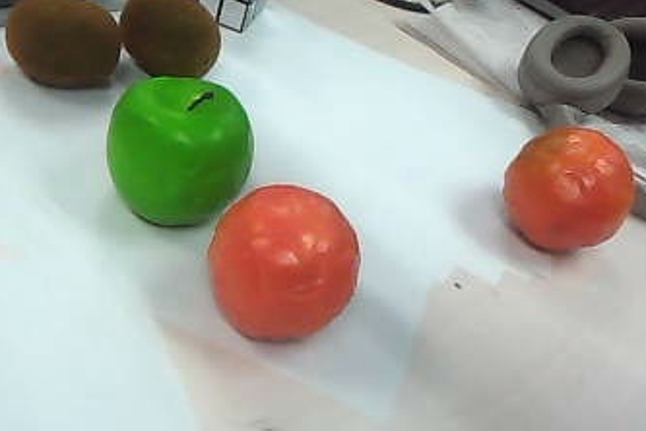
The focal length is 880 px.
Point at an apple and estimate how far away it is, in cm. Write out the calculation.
Location: (177, 136)
Opposite edges: (180, 78), (180, 224)
Span in pixels = 224 - 78 = 146 px
Physical span ~ 7.9 cm
Depth = focal length * physical span / span in pixels = 880 * 7.9 / 146 = 47.6 cm
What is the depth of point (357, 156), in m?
0.599
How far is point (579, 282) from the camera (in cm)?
55.3
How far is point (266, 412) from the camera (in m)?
0.412
